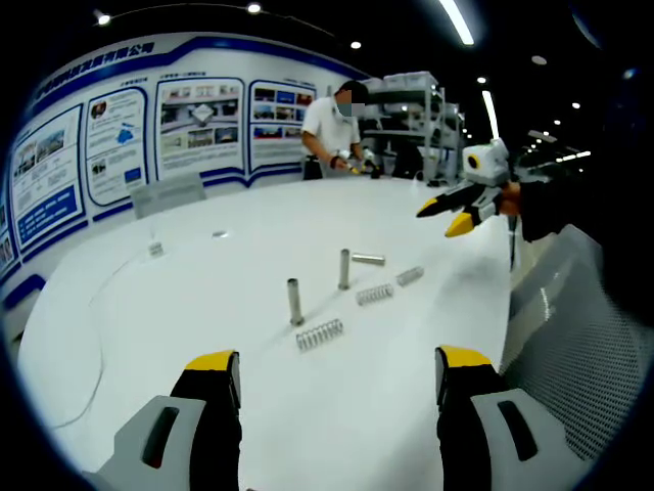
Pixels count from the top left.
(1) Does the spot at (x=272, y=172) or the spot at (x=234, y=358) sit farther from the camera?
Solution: spot at (x=272, y=172)
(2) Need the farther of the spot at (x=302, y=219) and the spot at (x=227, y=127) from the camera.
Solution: spot at (x=227, y=127)
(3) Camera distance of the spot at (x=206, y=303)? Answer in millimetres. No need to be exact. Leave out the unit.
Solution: 259
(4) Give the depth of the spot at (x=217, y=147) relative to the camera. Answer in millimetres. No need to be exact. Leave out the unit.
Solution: 1781
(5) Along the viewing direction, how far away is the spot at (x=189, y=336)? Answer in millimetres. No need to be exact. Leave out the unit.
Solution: 202
